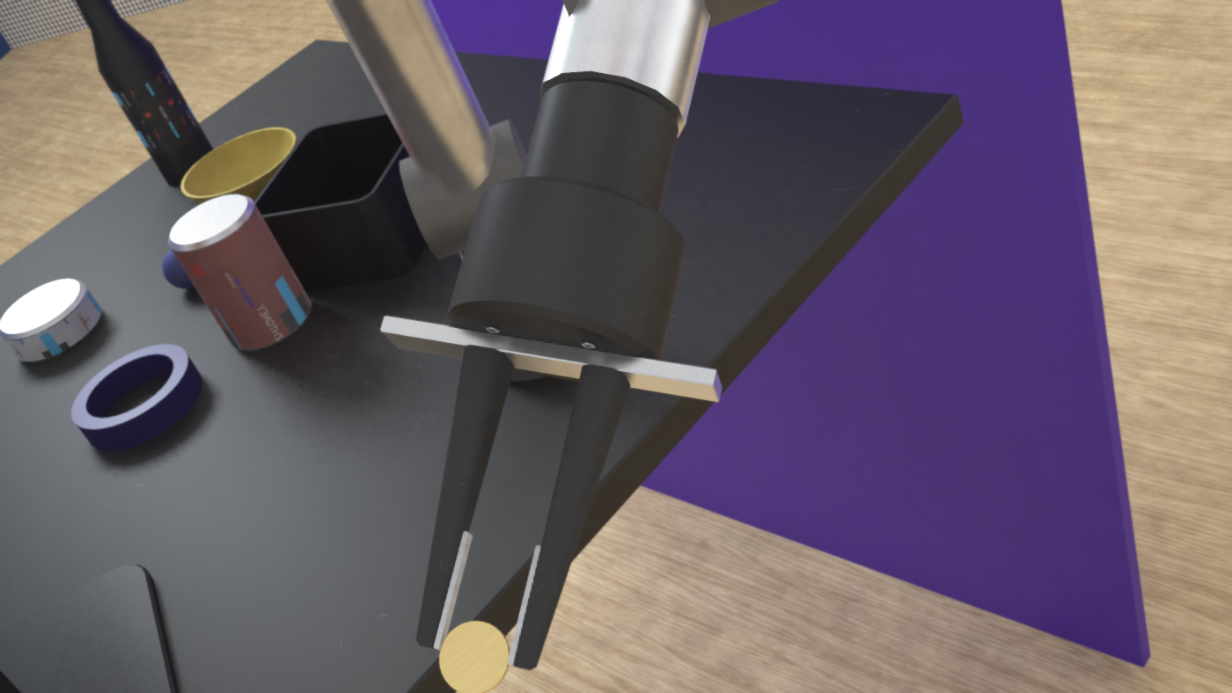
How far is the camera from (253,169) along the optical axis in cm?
137.2

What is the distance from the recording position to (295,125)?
1.450 meters

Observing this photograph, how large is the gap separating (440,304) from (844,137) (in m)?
0.347

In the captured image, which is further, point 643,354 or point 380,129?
point 380,129

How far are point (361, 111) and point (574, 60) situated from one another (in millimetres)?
989

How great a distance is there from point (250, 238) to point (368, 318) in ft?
0.365

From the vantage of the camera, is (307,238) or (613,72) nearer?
(613,72)

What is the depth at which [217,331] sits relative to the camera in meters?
1.153

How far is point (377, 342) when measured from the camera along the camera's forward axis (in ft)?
3.467

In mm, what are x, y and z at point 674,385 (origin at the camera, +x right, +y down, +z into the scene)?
(20, 13, 455)

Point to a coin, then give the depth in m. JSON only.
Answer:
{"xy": [474, 657], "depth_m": 0.438}

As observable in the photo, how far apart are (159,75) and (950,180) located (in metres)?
0.798

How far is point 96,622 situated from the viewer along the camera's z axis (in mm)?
882

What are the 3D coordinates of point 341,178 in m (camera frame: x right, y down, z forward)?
(-0.255, -0.156, 1.252)

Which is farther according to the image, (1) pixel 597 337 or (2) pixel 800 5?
(2) pixel 800 5

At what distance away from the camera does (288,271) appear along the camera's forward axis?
109.8 centimetres

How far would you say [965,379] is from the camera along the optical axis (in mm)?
1507

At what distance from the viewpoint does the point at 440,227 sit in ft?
2.880

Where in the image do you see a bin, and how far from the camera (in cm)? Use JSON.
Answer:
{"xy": [347, 229], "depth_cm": 110.0}
